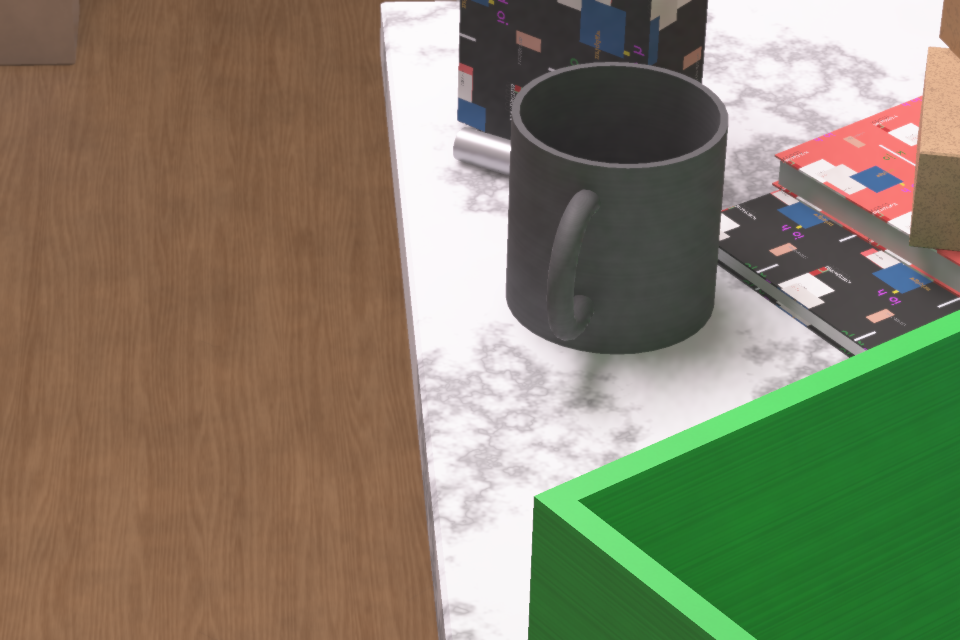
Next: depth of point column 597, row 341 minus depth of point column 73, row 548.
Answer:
Around -116 centimeters
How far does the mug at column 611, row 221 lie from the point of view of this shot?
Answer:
Around 112 centimeters
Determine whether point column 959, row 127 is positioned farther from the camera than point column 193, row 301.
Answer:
No
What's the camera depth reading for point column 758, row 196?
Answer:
Around 126 centimeters
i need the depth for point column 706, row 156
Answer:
Around 112 centimeters
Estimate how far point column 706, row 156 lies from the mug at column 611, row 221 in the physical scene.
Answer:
Around 4 centimeters
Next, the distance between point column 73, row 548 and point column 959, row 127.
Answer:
Around 127 centimeters
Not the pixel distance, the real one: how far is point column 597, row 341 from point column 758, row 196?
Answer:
Around 14 centimeters
